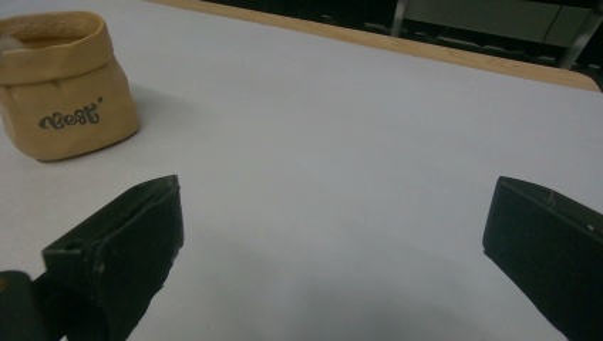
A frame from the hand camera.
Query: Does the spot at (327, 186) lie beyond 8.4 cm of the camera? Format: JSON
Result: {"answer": true}
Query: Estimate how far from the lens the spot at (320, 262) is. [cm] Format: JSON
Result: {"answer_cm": 16.7}
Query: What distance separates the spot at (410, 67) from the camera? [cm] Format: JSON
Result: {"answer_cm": 33.3}
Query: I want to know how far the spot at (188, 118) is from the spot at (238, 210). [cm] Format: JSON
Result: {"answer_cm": 11.0}
